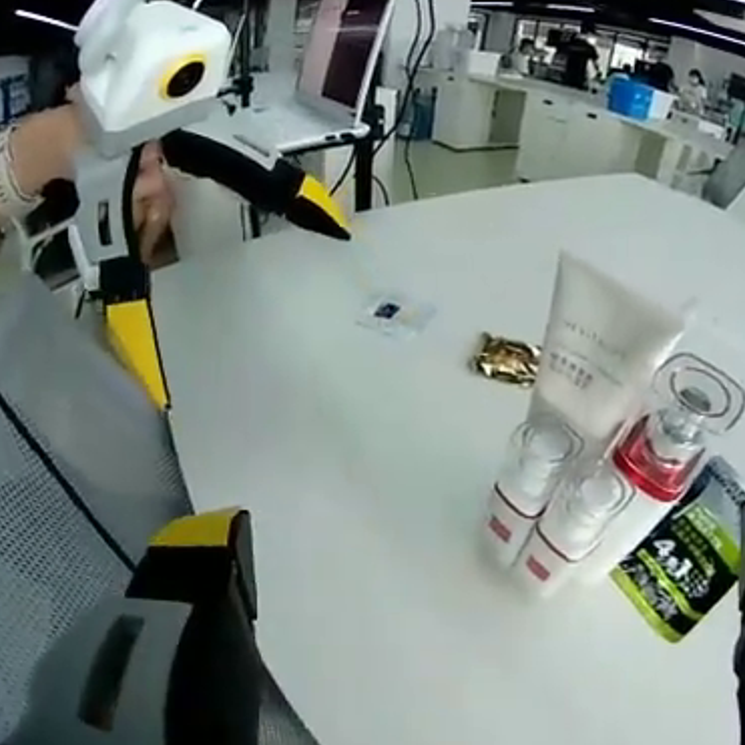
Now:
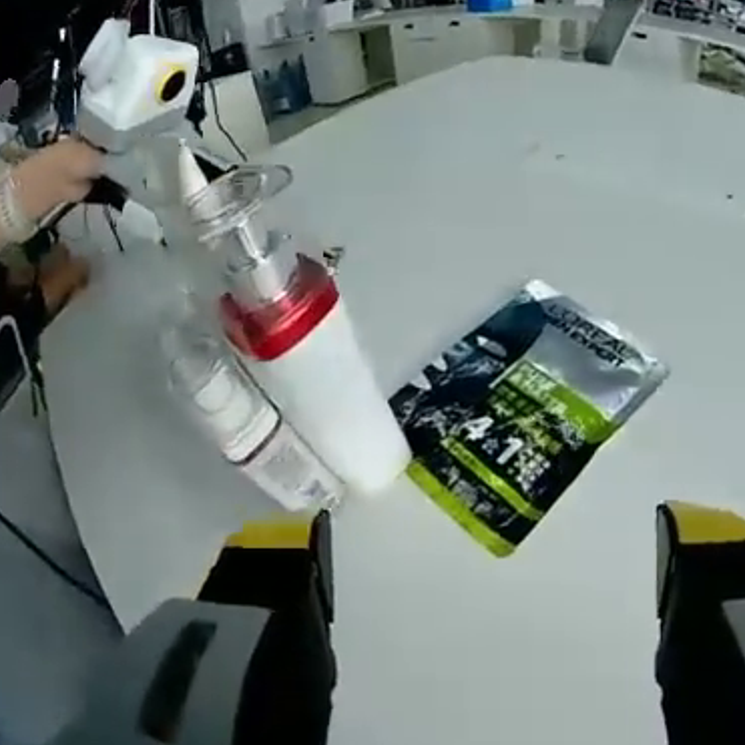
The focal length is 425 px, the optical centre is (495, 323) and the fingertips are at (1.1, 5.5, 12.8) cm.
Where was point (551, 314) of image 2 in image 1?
[714, 469]
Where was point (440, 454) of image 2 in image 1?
[635, 560]
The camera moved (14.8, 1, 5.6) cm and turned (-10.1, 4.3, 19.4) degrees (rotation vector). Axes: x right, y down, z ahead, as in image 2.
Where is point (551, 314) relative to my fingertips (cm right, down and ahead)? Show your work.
Match in image 1: (714, 469)
Lens distortion: too large to triangulate
Depth by eye: about 28.4 cm
Right of the camera = (x - centre x) * depth / focal length = (551 - 495) * 28.4 / 425 = 3.7 cm
Down from the camera = (y - centre y) * depth / focal length = (314 - 323) * 28.4 / 425 = -0.6 cm
Offset = (right, down, depth) - fingertips = (3.7, -0.6, 28.4) - (1.1, 5.5, 12.8) = (2.6, -6.1, 15.6) cm
Would closing now pinch that exact spot? no
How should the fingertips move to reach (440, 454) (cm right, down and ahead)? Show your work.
Match in image 1: (635, 560)
Lens distortion: too large to triangulate
Depth by eye: about 21.9 cm
Right of the camera: about -2.9 cm
Down from the camera: about 7.1 cm
Offset = (right, down, depth) - fingertips = (-2.9, 7.1, 21.9) - (1.1, 5.5, 12.8) = (-4.0, 1.6, 9.1) cm
Would closing now pinch that exact spot? no
